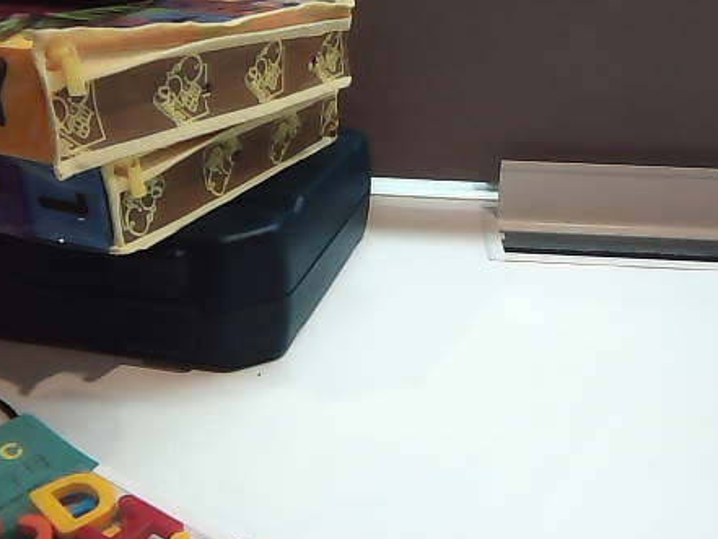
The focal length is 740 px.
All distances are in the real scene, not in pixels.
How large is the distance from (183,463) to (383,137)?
42.8 cm

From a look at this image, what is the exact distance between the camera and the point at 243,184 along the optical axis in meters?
0.478

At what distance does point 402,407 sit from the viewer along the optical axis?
1.359 feet

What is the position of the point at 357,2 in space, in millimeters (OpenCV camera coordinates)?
(-1, -236, 667)

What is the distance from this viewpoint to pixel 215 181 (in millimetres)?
450

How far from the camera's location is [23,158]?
37.1 cm

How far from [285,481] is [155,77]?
0.207 m

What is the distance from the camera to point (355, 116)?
0.711 metres

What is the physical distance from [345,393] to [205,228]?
0.123 meters

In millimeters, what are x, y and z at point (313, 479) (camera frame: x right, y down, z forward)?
(-22, 103, 358)

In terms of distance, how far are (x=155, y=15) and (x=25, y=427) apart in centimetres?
23.3

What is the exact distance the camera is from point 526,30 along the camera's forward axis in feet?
2.174

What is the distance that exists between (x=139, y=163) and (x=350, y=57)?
35.6 centimetres

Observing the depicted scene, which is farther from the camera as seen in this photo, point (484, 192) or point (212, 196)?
point (484, 192)

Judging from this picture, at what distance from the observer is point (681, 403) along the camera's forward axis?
0.419m

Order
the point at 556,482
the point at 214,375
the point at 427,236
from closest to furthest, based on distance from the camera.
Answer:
the point at 556,482 < the point at 214,375 < the point at 427,236

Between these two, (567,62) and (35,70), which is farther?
(567,62)

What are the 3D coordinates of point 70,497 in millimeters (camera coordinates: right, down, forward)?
(-114, 90, 295)

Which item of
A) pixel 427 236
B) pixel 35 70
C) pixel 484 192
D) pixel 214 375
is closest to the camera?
pixel 35 70

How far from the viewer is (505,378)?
1.451 ft

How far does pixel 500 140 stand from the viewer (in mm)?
707

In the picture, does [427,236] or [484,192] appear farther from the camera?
[484,192]
